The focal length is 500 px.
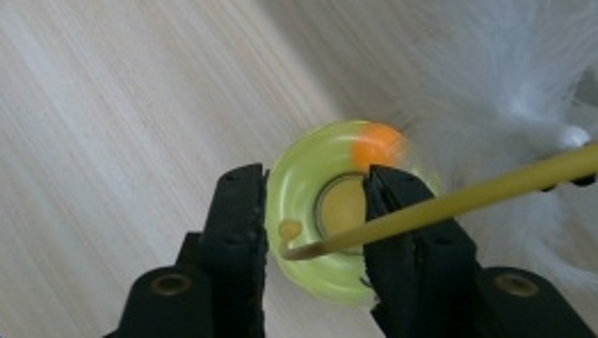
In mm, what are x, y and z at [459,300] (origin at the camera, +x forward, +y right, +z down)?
(79, 25, 21)

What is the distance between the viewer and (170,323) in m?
0.064

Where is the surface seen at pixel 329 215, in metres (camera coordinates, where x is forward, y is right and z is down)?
(0.229, 0.014, 0.022)

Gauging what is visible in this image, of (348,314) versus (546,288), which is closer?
(546,288)

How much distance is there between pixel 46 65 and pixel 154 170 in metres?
0.089

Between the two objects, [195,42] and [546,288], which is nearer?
[546,288]

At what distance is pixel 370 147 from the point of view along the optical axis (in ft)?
0.757

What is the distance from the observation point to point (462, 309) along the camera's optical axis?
78mm

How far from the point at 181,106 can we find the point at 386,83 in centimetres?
11.7

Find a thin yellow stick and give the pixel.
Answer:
(523, 176)

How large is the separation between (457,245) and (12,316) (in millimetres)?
293

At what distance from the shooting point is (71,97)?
0.282 meters

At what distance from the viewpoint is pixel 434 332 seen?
0.080 meters

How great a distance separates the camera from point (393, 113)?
0.919ft

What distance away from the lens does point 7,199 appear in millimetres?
283

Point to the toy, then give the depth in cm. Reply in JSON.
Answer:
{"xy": [309, 211], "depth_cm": 23.0}

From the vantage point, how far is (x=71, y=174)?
28.2 centimetres

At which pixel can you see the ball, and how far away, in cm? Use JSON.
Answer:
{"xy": [377, 145], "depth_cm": 23.2}

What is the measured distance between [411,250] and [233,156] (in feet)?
0.682
